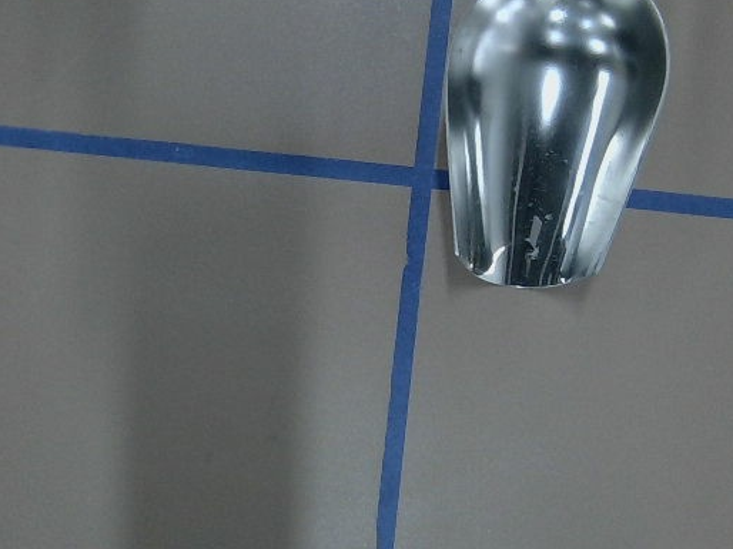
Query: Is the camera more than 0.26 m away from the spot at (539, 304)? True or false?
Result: true
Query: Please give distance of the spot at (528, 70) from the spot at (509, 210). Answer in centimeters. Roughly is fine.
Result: 6
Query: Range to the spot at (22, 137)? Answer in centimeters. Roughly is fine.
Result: 33
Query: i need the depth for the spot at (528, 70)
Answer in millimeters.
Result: 303
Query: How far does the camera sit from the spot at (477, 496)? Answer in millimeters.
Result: 335
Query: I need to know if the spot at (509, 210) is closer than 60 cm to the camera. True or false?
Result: true
